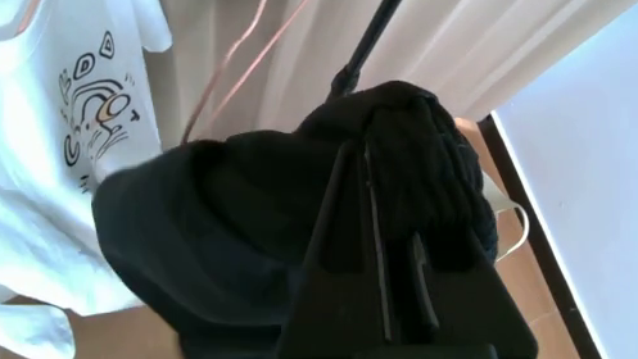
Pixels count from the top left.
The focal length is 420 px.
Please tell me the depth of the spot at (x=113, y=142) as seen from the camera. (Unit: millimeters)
692
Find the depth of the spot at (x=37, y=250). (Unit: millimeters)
372
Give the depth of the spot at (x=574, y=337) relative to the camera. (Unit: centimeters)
147.1
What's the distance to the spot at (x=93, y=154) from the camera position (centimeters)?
66.1
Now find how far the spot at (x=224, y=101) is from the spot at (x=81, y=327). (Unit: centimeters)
69.1
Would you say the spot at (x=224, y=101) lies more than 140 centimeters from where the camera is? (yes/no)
No.
